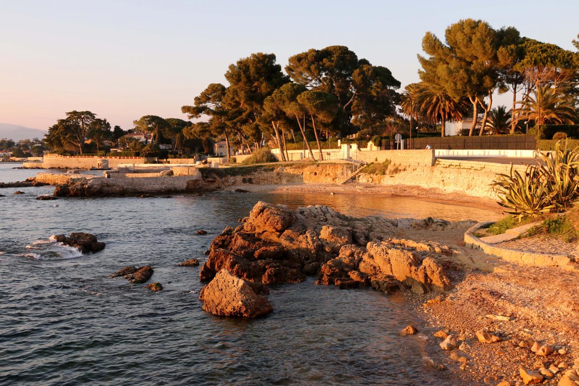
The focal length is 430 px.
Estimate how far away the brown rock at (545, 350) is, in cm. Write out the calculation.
Edges: (535, 351), (553, 351)
True size ≈ 35.5 cm
Size in pixels = 553 − 535 = 18 px
Distance = focal length × true size ÷ size in pixels = 430 × 35.5 ÷ 18 = 848.1 cm
